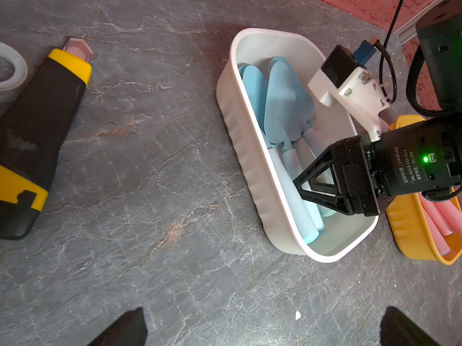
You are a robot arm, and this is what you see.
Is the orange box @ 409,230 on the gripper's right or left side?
right
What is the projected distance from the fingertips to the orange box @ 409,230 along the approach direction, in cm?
26 centimetres
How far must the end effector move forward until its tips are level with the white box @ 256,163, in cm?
17 centimetres
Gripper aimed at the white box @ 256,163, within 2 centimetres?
yep
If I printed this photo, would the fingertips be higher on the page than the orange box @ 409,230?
nope
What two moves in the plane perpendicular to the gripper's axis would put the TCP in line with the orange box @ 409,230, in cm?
25 centimetres to the right / 16 centimetres down
